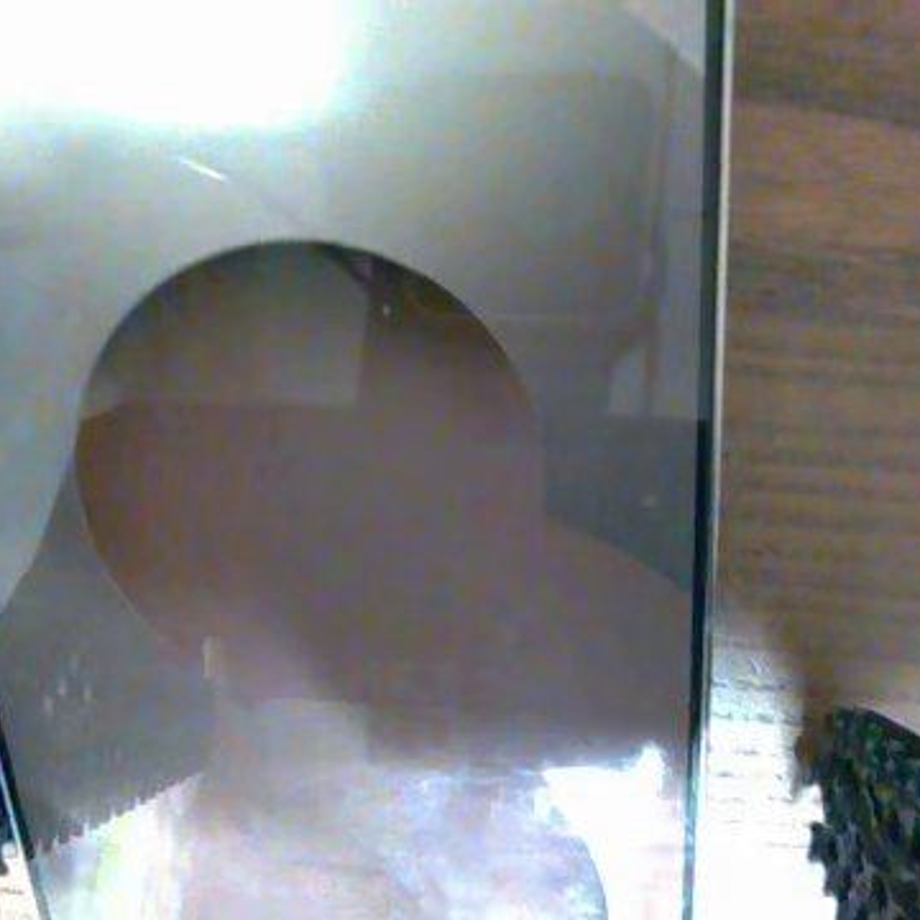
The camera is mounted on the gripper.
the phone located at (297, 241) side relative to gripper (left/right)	left
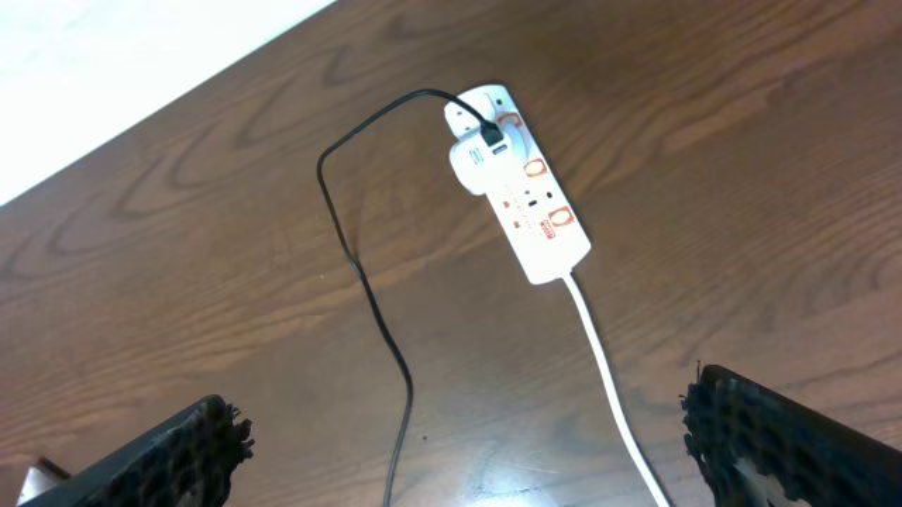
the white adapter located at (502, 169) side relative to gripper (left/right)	right
